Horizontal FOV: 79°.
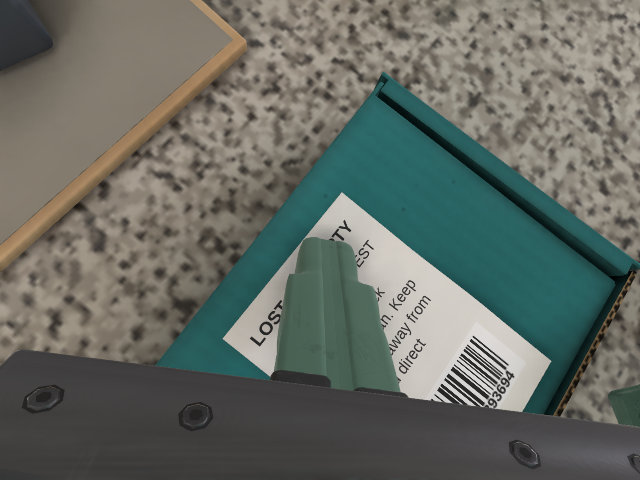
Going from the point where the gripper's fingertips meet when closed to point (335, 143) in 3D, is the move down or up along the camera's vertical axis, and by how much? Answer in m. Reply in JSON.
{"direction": "up", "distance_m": 0.050}

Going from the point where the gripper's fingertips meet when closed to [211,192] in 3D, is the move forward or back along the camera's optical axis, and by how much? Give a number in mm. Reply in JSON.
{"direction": "forward", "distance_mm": 73}

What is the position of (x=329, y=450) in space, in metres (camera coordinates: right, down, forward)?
(0.001, 0.030, 0.054)

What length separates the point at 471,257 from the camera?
0.551 ft

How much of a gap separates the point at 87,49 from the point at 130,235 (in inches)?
4.28

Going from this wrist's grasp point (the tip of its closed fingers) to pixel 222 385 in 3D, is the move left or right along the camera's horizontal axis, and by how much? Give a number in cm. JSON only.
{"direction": "left", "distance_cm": 1.7}

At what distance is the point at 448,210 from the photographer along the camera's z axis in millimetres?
169

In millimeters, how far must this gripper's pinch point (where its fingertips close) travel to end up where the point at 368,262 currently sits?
21

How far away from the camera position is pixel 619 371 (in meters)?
0.237

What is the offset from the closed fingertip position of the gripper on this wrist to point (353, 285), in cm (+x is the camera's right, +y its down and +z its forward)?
(0.9, 0.6, -3.3)

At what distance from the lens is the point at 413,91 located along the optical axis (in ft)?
0.822

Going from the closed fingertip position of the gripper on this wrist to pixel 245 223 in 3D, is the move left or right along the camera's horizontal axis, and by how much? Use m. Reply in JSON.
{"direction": "left", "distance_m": 0.045}

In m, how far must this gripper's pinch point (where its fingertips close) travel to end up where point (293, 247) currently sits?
0.014

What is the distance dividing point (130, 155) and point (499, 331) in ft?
0.701

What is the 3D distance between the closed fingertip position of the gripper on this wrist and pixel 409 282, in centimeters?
3.8

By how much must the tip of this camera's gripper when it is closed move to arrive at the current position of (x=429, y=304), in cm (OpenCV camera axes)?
(4.4, 1.8, 0.8)

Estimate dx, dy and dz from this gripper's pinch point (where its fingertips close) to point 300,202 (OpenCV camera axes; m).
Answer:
(-0.009, -0.024, 0.008)

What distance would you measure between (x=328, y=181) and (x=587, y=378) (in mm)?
204

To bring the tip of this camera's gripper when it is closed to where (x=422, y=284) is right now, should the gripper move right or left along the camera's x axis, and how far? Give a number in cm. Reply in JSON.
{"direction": "right", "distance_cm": 4.2}

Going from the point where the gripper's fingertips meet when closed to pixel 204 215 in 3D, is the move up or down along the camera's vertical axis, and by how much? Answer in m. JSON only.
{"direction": "up", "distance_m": 0.023}
